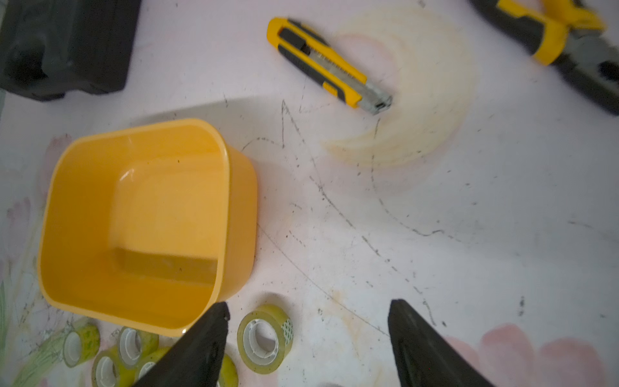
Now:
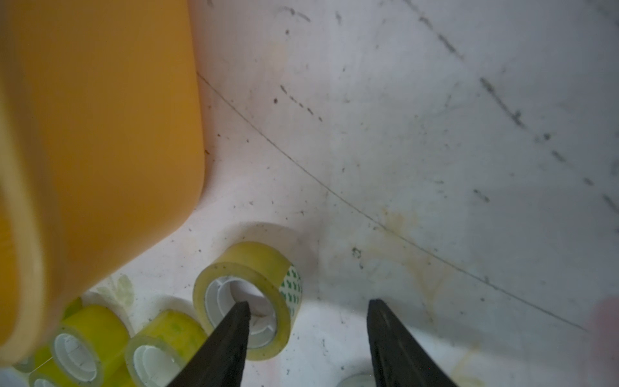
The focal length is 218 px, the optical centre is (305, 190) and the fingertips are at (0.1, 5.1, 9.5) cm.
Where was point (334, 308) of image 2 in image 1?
[309, 347]
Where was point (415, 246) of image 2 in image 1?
[346, 308]
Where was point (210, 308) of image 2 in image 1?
[246, 345]
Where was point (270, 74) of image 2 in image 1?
[285, 225]
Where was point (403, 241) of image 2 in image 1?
[340, 305]
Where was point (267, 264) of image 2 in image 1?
[277, 313]
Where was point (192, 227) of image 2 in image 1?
[240, 294]
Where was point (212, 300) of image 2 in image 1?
[246, 339]
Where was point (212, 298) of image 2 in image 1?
[247, 338]
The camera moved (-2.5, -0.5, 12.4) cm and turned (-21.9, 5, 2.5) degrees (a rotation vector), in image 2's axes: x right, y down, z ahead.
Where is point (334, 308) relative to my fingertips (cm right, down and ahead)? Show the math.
In image 1: (309, 347)
Lens distortion: small, but non-square pixels can throw off triangulation
Estimated depth ~ 10.6 cm
Right of the camera ~ 1.4 cm
Down from the camera ~ 5.4 cm
Offset = (right, down, depth) - fingertips = (1.4, 5.4, 10.6) - (0.1, 5.1, 9.5) = (1.3, 0.3, 1.1) cm
If I closed now, would that point be between the fingertips? maybe
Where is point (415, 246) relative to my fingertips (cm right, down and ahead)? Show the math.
In image 1: (346, 308)
Lens distortion: small
With the camera's turn undone = (346, 308) rotated by (21.9, -5, -2.5) degrees = (326, 213)
Shift in x = 326 - 415 = -89 px
Pixels from centre = 326 - 305 = 21 px
Depth = (focal length * move right - pixels from centre * move ahead) / shift = (218 * (-2.5) - 21 * 12.4) / (-89) = (-545 - 260.4) / (-89) = -805.4 / (-89) = 9.0 cm
Right of the camera = (x - centre x) * depth / focal length = (415 - 305) * 9.0 / 218 = 4.5 cm
Down from the camera = (y - centre y) * depth / focal length = (246 - 190) * 9.0 / 218 = 2.3 cm
Offset = (right, down, depth) - fingertips = (4.5, 2.3, 9.0) - (0.1, 5.1, 9.5) = (4.4, -2.8, -0.5) cm
If I closed now, would that point be between the fingertips? no
